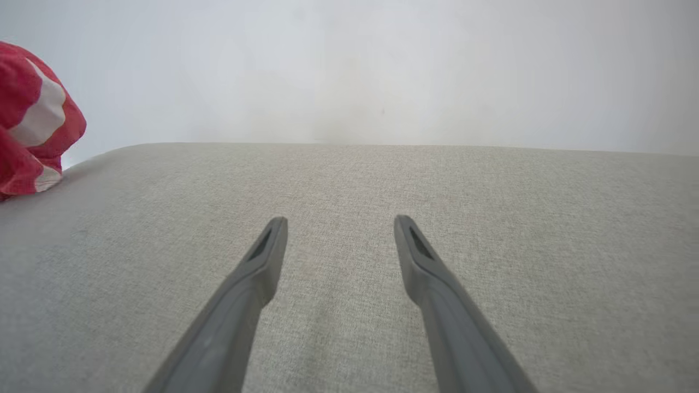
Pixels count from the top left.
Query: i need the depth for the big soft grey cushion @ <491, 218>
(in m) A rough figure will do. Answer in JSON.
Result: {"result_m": 0.21}
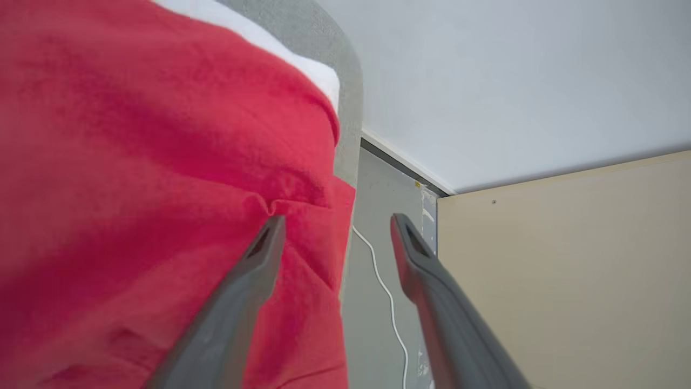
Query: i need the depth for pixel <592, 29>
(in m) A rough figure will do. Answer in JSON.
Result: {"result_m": 0.38}
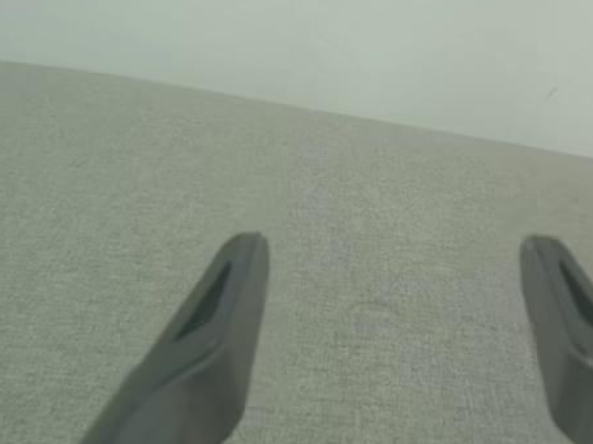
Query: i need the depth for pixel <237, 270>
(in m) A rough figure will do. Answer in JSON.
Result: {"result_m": 0.10}
